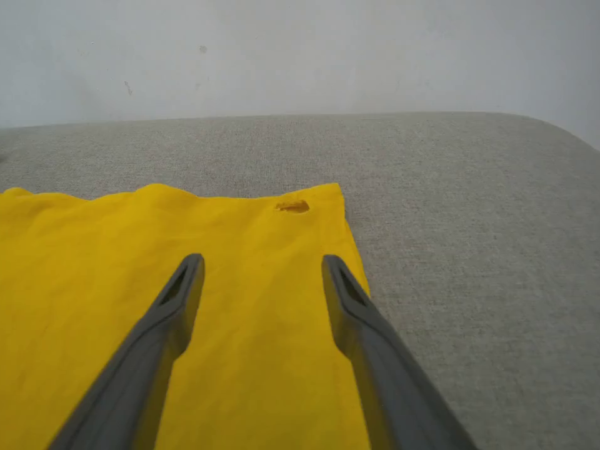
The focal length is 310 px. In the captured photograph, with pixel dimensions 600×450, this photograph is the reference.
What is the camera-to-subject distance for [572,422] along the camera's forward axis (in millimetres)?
129

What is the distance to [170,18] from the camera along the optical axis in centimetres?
38.5

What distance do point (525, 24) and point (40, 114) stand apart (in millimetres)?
736

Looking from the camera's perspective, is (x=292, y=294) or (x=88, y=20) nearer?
(x=292, y=294)

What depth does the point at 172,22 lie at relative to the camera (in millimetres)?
389

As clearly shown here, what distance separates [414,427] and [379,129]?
0.939 ft

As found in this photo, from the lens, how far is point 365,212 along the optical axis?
20.7 centimetres

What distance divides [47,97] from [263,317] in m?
0.547

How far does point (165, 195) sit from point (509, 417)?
20.5 centimetres

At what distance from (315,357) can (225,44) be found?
431 mm

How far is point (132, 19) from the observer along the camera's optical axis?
1.251 ft

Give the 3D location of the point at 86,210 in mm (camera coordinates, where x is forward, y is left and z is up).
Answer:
(189, 142, 10)

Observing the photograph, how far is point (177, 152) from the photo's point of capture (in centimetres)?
26.1

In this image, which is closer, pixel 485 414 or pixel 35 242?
pixel 485 414

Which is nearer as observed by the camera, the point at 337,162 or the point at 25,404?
the point at 25,404

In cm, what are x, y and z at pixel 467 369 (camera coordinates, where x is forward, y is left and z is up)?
(14.0, -7.2, -6.2)

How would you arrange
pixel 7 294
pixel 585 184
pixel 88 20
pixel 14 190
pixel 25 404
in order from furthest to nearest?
pixel 88 20
pixel 585 184
pixel 14 190
pixel 7 294
pixel 25 404

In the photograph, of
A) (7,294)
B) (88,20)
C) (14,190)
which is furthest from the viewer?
(88,20)

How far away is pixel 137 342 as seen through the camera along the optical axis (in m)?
0.069

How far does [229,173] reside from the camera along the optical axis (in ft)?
0.774

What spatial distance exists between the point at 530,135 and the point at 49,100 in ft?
2.124

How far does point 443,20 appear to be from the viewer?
0.415m

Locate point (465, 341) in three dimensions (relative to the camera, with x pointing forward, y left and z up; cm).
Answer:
(14.9, -7.5, -5.3)
